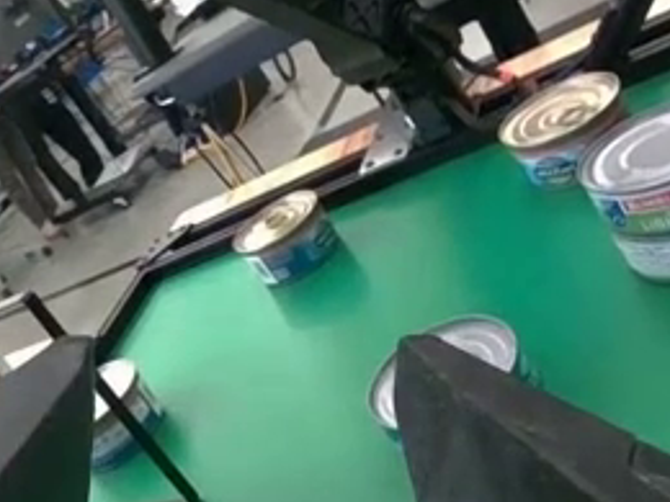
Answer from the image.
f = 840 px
camera range to the spot at pixel [179, 111] (m)	1.266
closer one (the spot at pixel [436, 1], the spot at pixel [292, 353])	spot at pixel [292, 353]
depth at the spot at pixel [277, 127] (m)	3.862
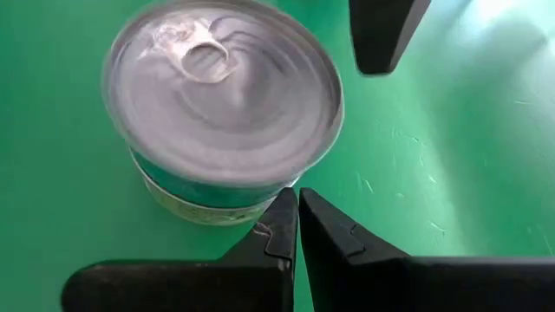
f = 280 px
camera range to the spot at pixel [186, 30] (m)	0.098
closer one (the spot at pixel [517, 165], the spot at pixel [195, 169])	spot at pixel [195, 169]
depth at the spot at pixel [293, 101] (m)	0.100
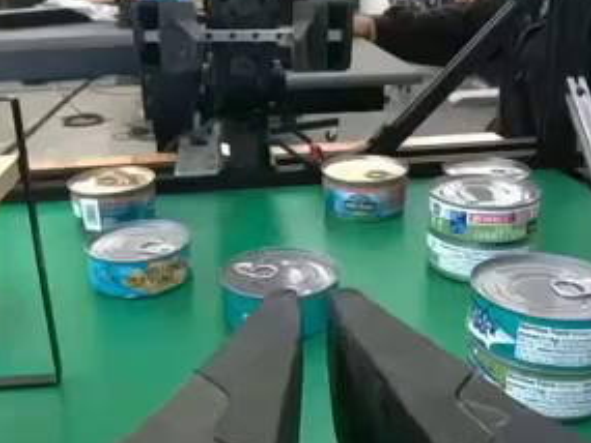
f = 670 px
camera range to the spot at pixel [160, 174] (m)	0.762
closer one (the spot at pixel [517, 313], the spot at pixel [357, 108])	spot at pixel [517, 313]
depth at the spot at pixel [137, 272] (m)	0.511
